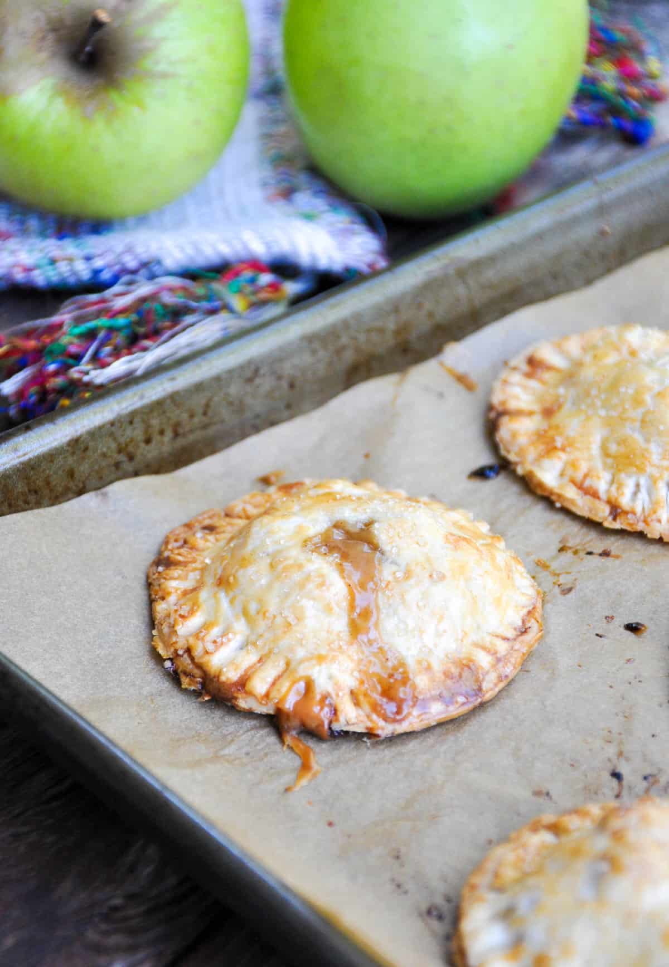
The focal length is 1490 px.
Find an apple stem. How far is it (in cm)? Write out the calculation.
Position in the image: (90, 37)
Edges: (80, 65), (102, 10)
Size in the image = √((102 − 80)² + (65 − 10)²) = 59 px
Physical size ≈ 1.7 cm
Depth = focal length × physical size ÷ size in the image = 1490 × 1.7 ÷ 59 = 42.9 cm
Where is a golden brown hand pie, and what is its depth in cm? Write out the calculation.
Position in the image: (343, 608)
Edges: (152, 597), (541, 623)
Size in the image = √((541 − 152)² + (623 − 597)²) = 390 px
Physical size ≈ 9.4 cm
Depth = focal length × physical size ÷ size in the image = 1490 × 9.4 ÷ 390 = 35.9 cm
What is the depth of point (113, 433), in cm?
38.6
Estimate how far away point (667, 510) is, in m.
0.39
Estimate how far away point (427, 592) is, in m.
0.36
